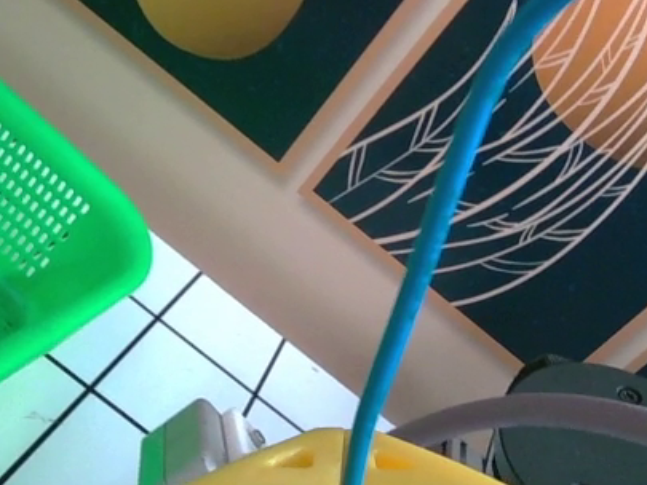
1. camera to the spot at (248, 208) distance pls
(Unit: meters)
0.626 metres.
2. What distance separates the spot at (323, 265) from the spot at (107, 244)? (Unit: meters)
0.268 metres.
3. Is the gap between the camera and the spot at (248, 165) smaller than 0.3 metres? Answer yes or no.
No.
4. Determine whether the spot at (388, 447) is located at a distance greater than 0.1 metres from the camera. Answer yes or no.
No.
5. How much distance separates the camera from the spot at (272, 0)? (Unit: meters)
0.555 metres.
6. How far is the spot at (200, 331) to the spot at (388, 447)? (Unit: meters)
0.464 metres.
